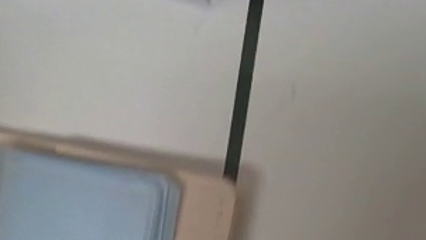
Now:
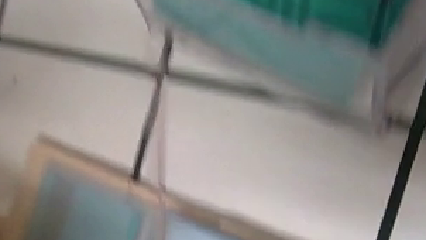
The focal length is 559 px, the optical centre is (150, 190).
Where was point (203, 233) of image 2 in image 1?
[37, 159]
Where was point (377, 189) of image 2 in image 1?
[229, 66]
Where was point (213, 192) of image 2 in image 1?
[49, 112]
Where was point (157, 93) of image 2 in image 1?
out of view
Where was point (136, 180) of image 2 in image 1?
out of view
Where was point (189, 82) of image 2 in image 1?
out of view
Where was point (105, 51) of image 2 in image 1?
out of view
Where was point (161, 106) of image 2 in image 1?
out of view
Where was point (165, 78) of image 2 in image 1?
out of view
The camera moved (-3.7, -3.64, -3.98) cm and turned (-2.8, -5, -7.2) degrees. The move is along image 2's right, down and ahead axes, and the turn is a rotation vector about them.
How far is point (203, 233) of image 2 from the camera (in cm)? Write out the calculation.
Match in image 1: (37, 159)
Lens distortion: small
With the camera's turn undone = (37, 159) rotated by (2.8, 5, 7.2) degrees = (93, 121)
Disparity in y = 121 - 233 = -112 px
Pixels from centre = 121 - 190 = -69 px
Depth = (focal length * move down - pixels from centre * move ahead) / disparity = (559 * (-3.64) - (-69) * (-3.98)) / (-112) = (-2034.76 - 274.62) / (-112) = -2309.38 / (-112) = 20.6 cm
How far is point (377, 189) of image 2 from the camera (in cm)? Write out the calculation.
Match in image 1: (229, 66)
Lens distortion: small
With the camera's turn undone = (229, 66) rotated by (2.8, 5, 7.2) degrees = (298, 49)
Disparity in y = 49 - 189 = -140 px
Pixels from centre = 49 - 190 = -141 px
Depth = (focal length * move down - pixels from centre * move ahead) / disparity = (559 * (-3.64) - (-141) * (-3.98)) / (-140) = (-2034.76 - 561.18) / (-140) = -2595.94 / (-140) = 18.5 cm
